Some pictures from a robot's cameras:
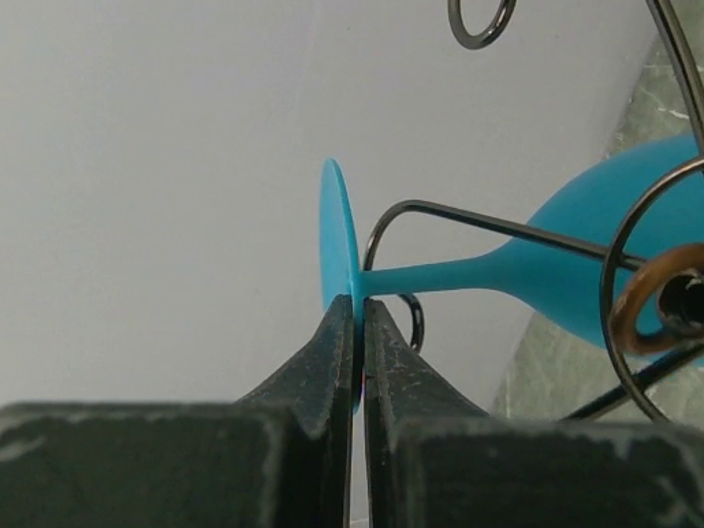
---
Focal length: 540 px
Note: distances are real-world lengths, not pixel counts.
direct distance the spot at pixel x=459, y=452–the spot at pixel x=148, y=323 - 45.0 centimetres
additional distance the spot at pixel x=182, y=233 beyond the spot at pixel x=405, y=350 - 31.6 centimetres
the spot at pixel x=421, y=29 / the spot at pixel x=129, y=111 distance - 22.3 centimetres
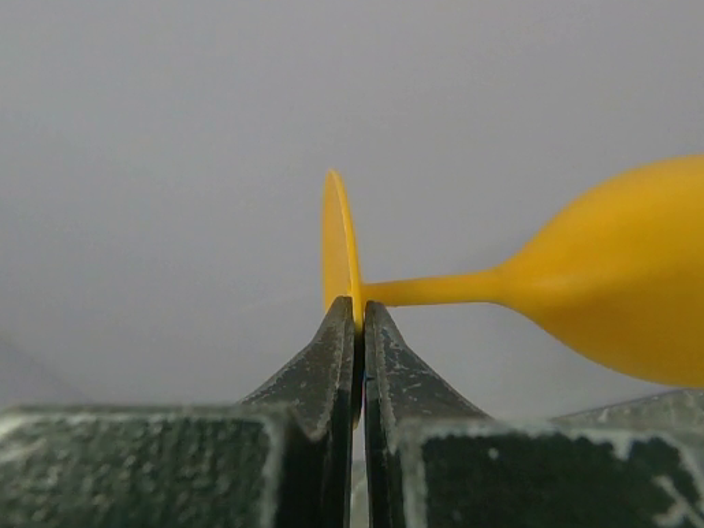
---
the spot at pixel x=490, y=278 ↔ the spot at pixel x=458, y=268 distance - 30.1 centimetres
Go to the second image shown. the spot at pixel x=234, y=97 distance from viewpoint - 34.9 centimetres
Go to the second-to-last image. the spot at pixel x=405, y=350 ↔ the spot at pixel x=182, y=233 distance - 34.9 centimetres
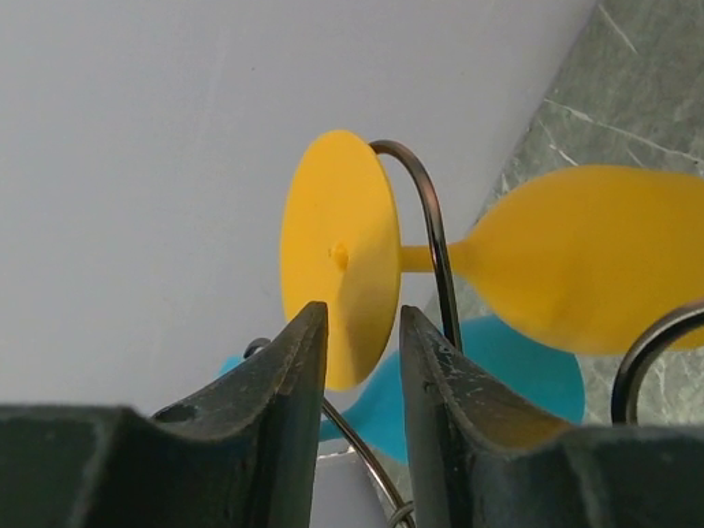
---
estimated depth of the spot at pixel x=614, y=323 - 18.9 centimetres
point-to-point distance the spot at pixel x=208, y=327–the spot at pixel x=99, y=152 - 21.2 centimetres
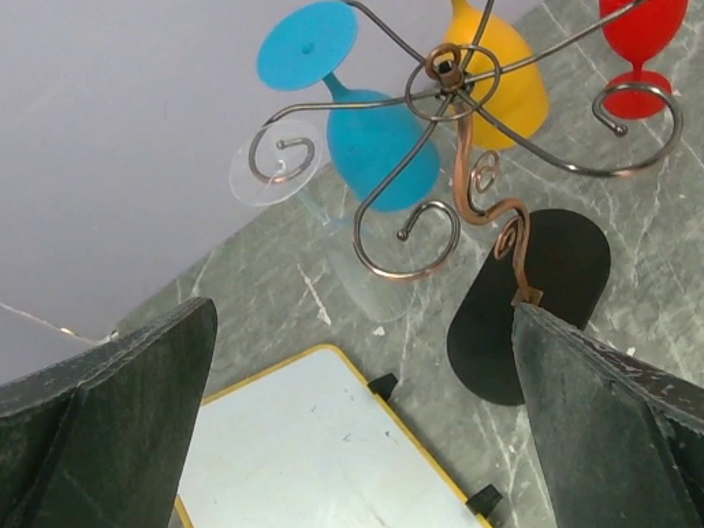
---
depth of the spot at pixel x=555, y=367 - 12.3 centimetres
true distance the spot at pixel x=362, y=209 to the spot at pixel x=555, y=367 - 16.9 centimetres
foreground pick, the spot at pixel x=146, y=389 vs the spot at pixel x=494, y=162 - the spot at pixel x=146, y=389
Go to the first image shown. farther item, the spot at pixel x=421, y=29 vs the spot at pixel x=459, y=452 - the spot at pixel x=421, y=29
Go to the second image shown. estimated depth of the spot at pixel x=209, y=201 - 40.4 centimetres
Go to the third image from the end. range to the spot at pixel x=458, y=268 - 45.5 centimetres
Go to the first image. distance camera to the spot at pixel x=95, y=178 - 38.3 centimetres
